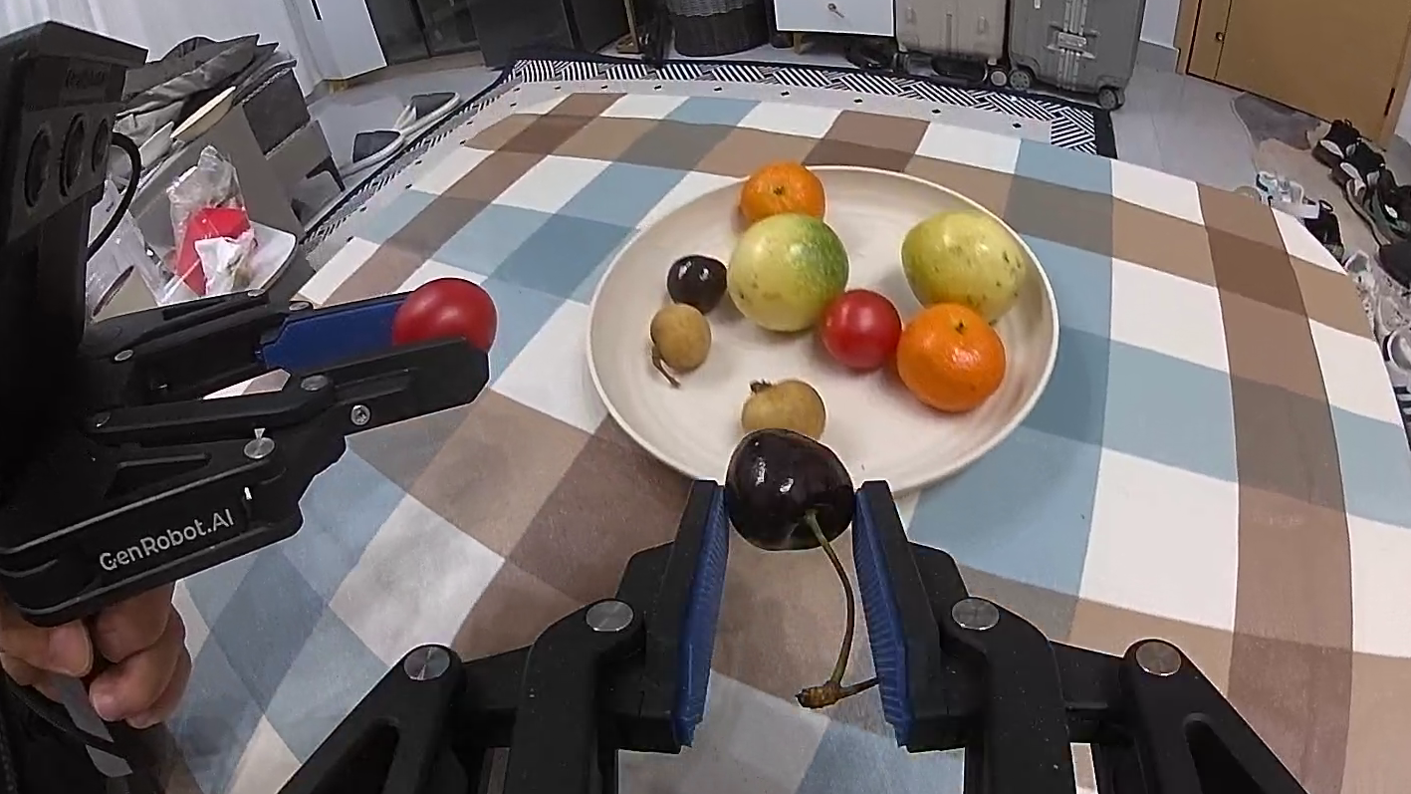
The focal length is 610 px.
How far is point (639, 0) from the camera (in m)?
2.126
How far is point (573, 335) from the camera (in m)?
0.333
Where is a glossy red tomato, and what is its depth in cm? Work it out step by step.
Pixel: (860, 330)
Edges: (842, 363), (881, 295)
Span in pixels = sqrt((881 - 842)^2 + (363 - 295)^2) = 78 px
Actual span ≈ 3.6 cm
Distance from the camera = focal length * actual span / span in pixels = 610 * 3.6 / 78 = 28.2 cm
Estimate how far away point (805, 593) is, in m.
0.226
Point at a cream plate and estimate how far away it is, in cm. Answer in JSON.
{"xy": [883, 433], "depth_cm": 27.0}
